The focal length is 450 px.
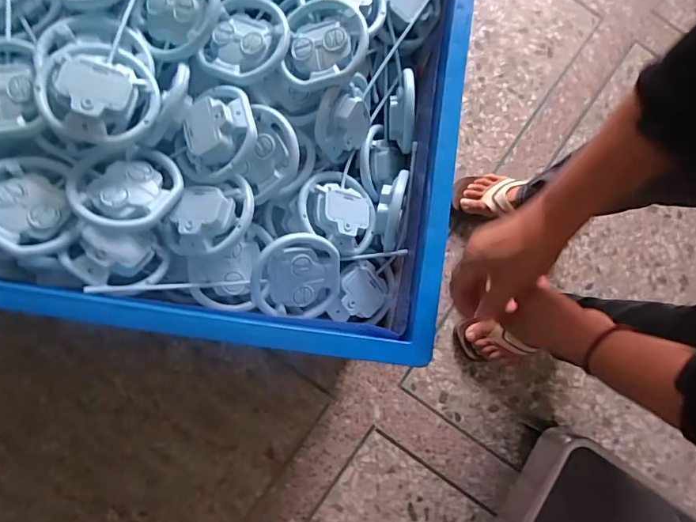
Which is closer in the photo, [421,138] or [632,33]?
[421,138]

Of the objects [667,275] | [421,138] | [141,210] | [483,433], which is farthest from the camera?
[667,275]

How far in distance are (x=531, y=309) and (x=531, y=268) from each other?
41 millimetres

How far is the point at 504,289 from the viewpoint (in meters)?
0.401

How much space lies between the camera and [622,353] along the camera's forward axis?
0.337 metres

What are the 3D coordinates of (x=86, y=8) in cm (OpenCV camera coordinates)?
(-27.5, -26.6, 47.6)

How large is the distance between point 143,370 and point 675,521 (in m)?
0.964

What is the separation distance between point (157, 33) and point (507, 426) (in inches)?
35.77

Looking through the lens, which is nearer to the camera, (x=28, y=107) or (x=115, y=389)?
(x=28, y=107)

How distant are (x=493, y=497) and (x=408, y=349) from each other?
2.157 ft

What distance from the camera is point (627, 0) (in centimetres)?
112.3

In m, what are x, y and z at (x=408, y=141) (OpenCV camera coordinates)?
(0.080, -0.156, 0.590)

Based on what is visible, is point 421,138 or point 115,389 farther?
point 115,389

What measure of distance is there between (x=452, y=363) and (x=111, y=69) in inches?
30.27

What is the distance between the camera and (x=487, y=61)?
1055mm

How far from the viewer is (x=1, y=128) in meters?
0.450

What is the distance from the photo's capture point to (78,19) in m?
0.475

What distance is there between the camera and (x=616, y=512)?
2.385 feet

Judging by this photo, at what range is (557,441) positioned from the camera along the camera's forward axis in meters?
0.765

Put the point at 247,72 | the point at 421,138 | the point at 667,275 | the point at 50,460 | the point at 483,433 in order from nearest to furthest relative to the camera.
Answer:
1. the point at 247,72
2. the point at 421,138
3. the point at 50,460
4. the point at 483,433
5. the point at 667,275

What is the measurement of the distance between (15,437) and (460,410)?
820mm

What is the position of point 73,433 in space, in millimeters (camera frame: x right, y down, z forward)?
(-490, 308, 807)

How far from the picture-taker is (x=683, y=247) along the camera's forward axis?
103.7 centimetres
